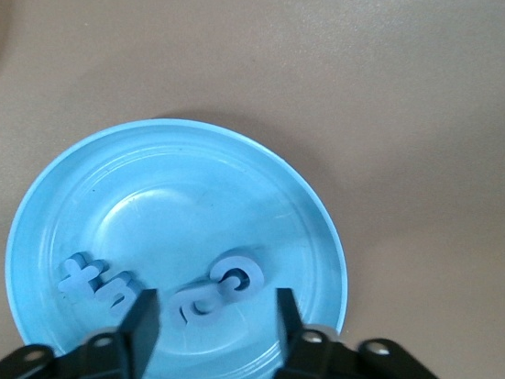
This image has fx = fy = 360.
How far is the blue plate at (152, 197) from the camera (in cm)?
20.6
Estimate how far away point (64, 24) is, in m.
0.20
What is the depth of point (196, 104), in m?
0.21
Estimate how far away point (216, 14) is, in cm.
20.0
